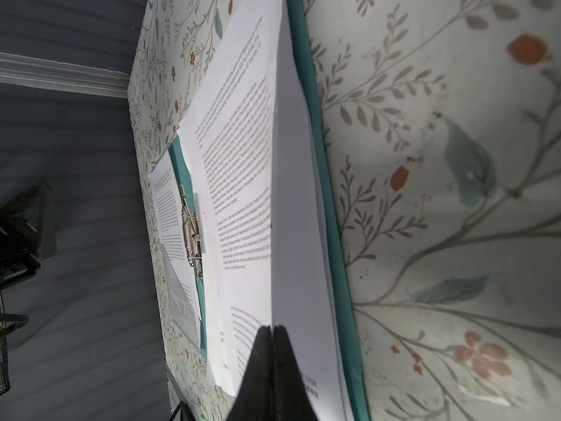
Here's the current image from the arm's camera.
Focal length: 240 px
Q1. how far away is the spot at pixel (524, 173) from the camera in this shot
No need to be exact.
A1. Roughly 7 centimetres.

Q2. What's the depth of the spot at pixel (540, 123) in this frame? No need to be exact.
A2. Roughly 7 centimetres.

Q3. Which has the larger depth value, the spot at pixel (540, 172) or the spot at pixel (154, 391)?
A3. The spot at pixel (154, 391).

Q4. which is deeper the spot at pixel (57, 97) or the spot at pixel (181, 160)
A4. The spot at pixel (57, 97).

